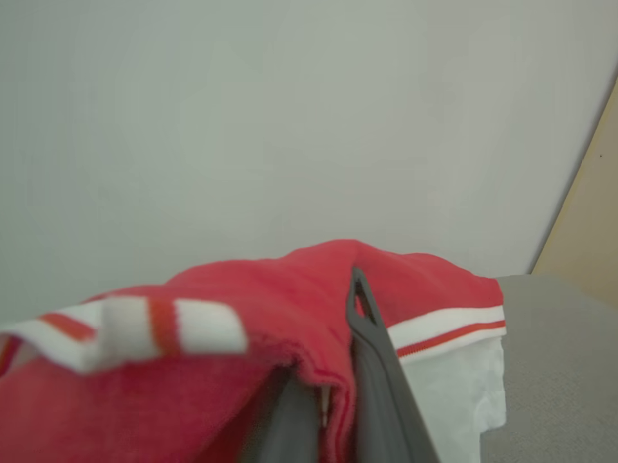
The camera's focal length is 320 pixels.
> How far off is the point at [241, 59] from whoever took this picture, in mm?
about 562 mm
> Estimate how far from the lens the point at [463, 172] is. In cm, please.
about 80.2 cm
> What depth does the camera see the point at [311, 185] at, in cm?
about 68.2 cm
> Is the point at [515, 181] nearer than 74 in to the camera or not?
yes
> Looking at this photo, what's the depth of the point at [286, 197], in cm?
about 67.4 cm
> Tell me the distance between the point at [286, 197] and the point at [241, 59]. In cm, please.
about 25.3 cm
